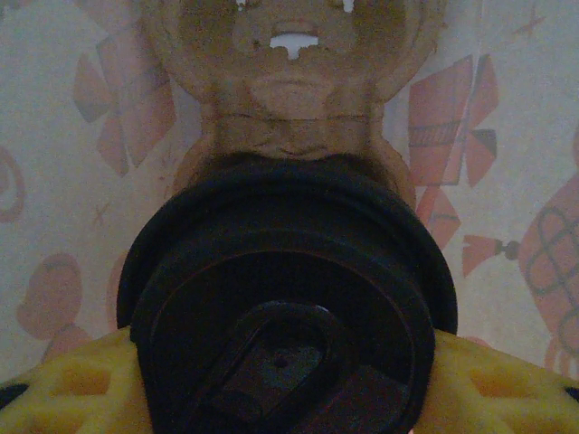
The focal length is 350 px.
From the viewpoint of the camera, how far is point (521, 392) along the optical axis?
0.062m

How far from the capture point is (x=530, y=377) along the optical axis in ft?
0.214

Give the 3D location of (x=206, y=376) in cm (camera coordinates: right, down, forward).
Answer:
(-2.0, 3.8, 8.2)

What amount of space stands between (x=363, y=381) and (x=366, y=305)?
20mm

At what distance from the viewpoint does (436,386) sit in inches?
2.48

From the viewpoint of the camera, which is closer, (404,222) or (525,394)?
(525,394)

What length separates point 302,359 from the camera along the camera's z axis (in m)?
0.084

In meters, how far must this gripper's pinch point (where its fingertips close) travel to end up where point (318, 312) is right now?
0.021

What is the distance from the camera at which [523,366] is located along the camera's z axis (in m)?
0.069

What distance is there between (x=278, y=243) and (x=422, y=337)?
38 mm

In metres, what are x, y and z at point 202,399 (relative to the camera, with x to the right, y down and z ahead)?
(-0.022, 0.044, 0.084)

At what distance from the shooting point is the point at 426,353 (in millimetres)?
75

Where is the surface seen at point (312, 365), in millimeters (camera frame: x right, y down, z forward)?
(5, 36, 84)

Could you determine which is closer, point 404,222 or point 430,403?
point 430,403

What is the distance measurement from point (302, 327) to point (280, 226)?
25mm

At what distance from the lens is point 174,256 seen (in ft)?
0.249

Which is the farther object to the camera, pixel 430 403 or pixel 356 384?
pixel 356 384

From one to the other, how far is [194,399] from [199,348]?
12 millimetres

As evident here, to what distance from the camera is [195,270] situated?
0.073 m

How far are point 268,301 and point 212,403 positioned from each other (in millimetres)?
30

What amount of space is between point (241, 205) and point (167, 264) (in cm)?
2.1

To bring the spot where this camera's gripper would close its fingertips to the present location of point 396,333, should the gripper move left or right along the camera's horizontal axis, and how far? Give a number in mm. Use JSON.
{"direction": "right", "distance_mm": 23}

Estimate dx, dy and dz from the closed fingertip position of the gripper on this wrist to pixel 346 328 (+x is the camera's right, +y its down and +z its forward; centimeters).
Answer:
(1.2, -0.9, -1.4)

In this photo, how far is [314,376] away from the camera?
0.084 metres
